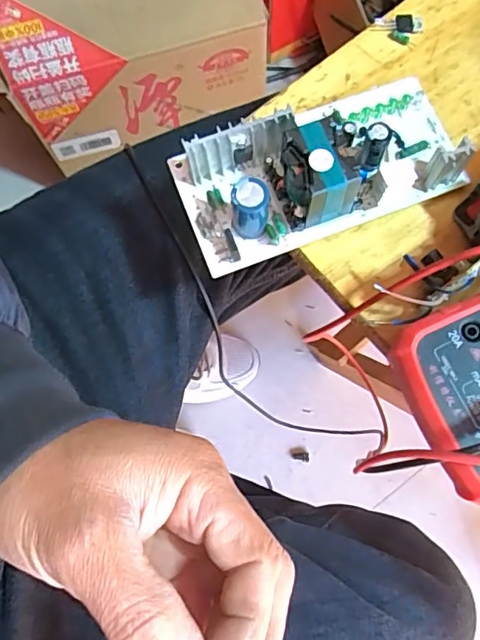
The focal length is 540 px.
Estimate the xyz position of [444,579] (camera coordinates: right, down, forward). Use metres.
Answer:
(0.158, 0.200, 0.402)

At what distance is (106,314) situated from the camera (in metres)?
0.364

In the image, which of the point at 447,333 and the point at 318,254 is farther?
the point at 318,254

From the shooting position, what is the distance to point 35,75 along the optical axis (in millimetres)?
628

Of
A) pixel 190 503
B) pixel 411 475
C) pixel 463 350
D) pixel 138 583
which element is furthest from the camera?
pixel 411 475

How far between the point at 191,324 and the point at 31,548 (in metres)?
0.216

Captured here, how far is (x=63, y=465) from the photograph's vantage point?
7.66 inches

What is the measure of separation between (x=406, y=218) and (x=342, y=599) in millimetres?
268

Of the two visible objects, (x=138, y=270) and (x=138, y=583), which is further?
(x=138, y=270)

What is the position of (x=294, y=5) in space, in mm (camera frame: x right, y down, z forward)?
(89, -507, 874)

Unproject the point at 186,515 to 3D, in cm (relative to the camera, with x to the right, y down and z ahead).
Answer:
(-2.0, 7.3, 20.0)

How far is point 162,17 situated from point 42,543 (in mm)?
606

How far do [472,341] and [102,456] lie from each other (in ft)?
0.526

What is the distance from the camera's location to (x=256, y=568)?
19.1cm

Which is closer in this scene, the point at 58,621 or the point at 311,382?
the point at 58,621

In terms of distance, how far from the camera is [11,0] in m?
0.583

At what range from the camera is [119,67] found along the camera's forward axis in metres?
0.646

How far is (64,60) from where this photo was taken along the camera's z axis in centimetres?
62.5

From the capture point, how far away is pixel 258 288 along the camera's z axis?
1.435 ft

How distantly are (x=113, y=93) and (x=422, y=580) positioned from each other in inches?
24.80

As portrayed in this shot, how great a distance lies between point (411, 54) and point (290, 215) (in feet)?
0.434

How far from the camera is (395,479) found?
76.9 cm

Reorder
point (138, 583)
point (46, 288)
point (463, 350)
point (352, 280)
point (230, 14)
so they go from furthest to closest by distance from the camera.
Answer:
1. point (230, 14)
2. point (46, 288)
3. point (352, 280)
4. point (463, 350)
5. point (138, 583)
